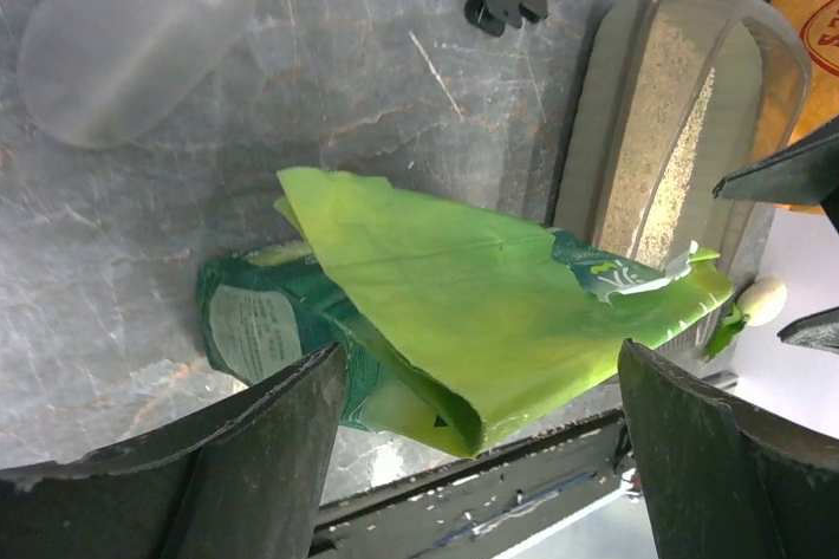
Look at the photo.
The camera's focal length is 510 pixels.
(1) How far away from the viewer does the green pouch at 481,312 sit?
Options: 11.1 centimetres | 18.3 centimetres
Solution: 18.3 centimetres
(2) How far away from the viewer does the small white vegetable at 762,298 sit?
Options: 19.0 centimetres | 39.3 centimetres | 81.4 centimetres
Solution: 81.4 centimetres
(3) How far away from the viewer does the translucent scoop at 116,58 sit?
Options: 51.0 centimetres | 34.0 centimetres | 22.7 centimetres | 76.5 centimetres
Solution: 22.7 centimetres
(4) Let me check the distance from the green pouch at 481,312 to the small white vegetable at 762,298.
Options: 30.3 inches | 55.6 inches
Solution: 30.3 inches
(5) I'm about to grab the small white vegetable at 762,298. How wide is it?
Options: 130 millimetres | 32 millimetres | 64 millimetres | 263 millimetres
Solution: 64 millimetres
